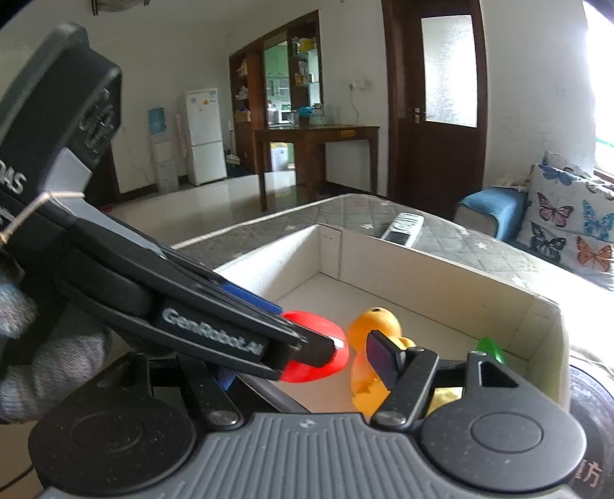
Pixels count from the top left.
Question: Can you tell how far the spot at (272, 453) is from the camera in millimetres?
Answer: 45 millimeters

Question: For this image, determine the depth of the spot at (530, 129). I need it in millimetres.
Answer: 1192 millimeters

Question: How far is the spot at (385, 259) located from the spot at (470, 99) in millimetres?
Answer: 2251 millimeters

